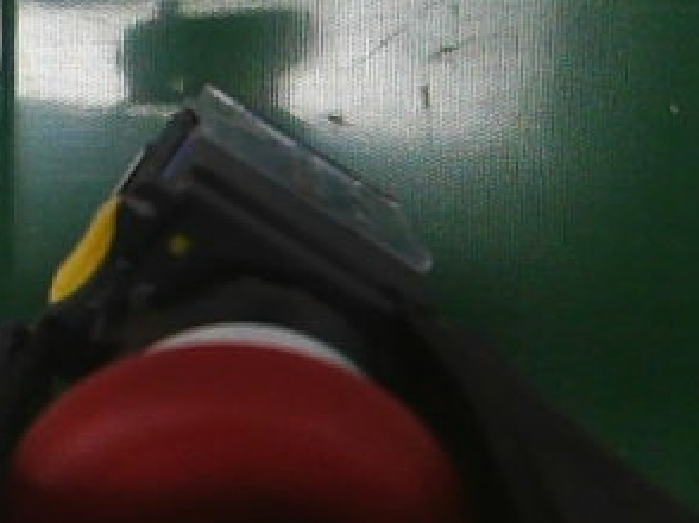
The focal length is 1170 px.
Query: Looking at this photo, what's the depth of the spot at [659, 32]?
Result: Approximately 24.8 cm.
Query: In this picture, how far from the camera is the spot at [391, 177]?
Result: Approximately 24.8 cm.
Query: I need to know: is the spot at [464, 419] nearer the camera than the spot at [58, 131] is? (yes/no)
Result: Yes.
